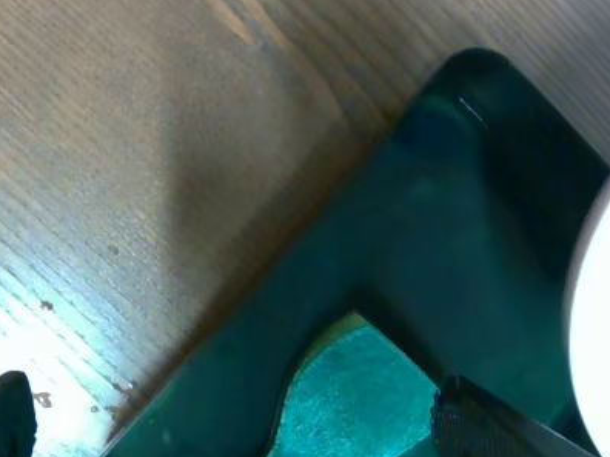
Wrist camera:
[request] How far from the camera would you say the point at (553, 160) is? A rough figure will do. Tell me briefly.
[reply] That's 0.26 m.
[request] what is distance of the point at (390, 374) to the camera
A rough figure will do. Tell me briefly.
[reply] Maybe 0.23 m.
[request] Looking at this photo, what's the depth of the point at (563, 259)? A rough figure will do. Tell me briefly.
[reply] 0.28 m.
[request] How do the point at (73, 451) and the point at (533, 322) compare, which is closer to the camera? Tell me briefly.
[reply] The point at (73, 451), I think.
